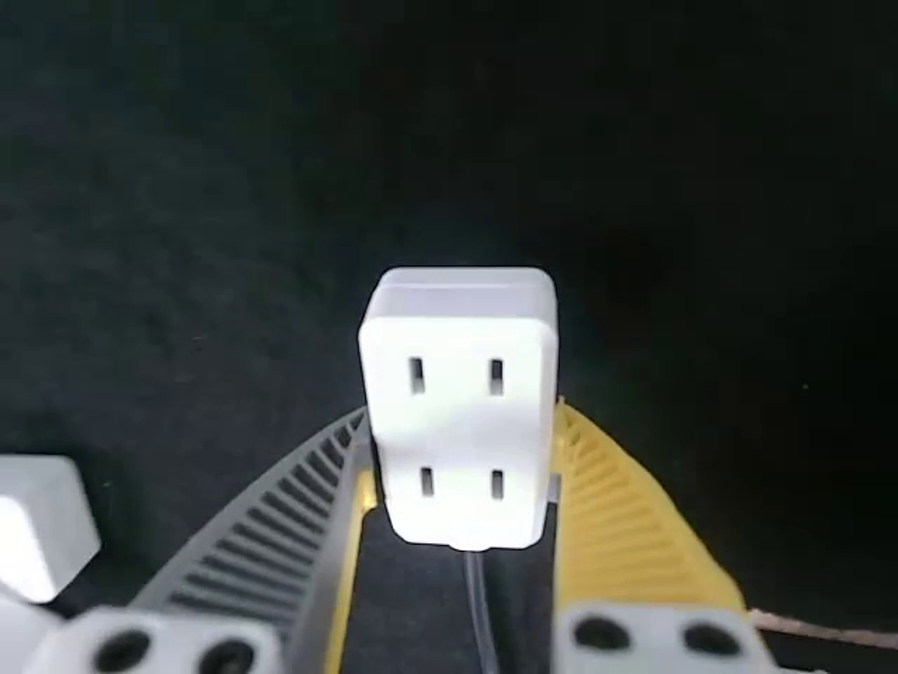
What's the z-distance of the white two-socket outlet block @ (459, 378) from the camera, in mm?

~107 millimeters

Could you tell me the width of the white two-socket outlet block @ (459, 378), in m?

~0.032 meters

